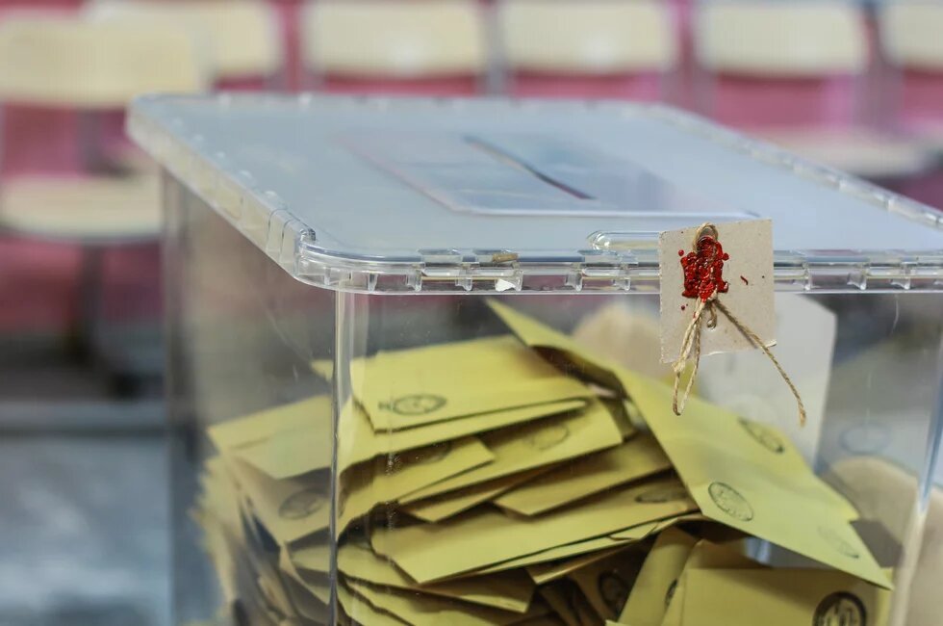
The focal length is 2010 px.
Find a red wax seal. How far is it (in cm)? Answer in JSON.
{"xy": [704, 270], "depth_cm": 78.1}
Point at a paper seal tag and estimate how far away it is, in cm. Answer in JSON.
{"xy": [729, 285], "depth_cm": 78.9}
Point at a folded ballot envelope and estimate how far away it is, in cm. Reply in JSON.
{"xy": [728, 464], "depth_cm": 84.8}
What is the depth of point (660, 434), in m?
0.839
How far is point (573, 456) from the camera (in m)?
0.819
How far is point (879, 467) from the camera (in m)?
0.869
